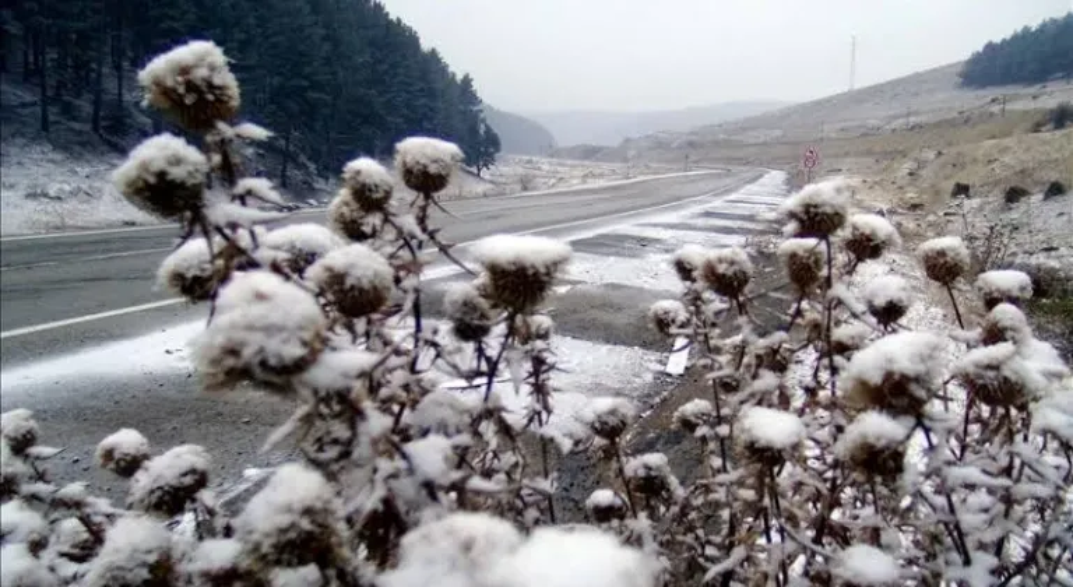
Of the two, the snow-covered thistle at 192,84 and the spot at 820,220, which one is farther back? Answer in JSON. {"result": "spot at 820,220"}
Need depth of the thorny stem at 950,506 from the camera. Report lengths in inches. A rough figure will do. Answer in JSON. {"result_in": 17}
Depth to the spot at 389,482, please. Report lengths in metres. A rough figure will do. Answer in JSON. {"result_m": 0.32}
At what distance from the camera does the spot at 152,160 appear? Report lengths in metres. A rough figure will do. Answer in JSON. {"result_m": 0.32}
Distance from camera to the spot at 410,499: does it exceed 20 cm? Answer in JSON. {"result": true}
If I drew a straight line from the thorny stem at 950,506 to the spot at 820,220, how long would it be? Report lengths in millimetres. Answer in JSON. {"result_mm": 171}
